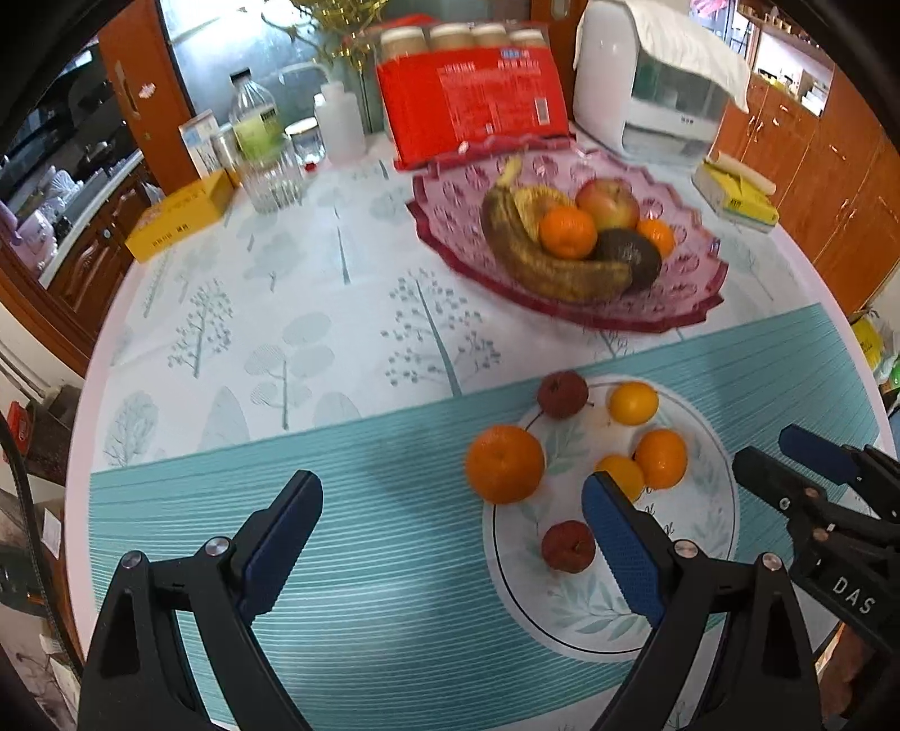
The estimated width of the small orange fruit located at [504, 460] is 4.5 centimetres.
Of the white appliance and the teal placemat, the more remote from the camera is the white appliance.
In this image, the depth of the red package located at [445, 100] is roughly 32.0 centimetres.
